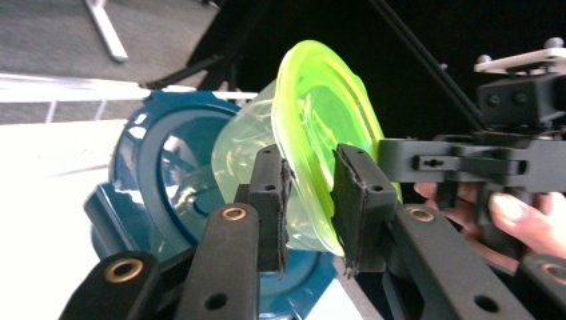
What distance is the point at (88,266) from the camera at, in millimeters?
314 millimeters
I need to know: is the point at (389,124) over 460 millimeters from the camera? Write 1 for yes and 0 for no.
1
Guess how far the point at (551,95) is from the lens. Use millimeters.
185 millimeters
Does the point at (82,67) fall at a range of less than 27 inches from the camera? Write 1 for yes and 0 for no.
0
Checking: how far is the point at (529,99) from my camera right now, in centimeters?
19.2 centimeters
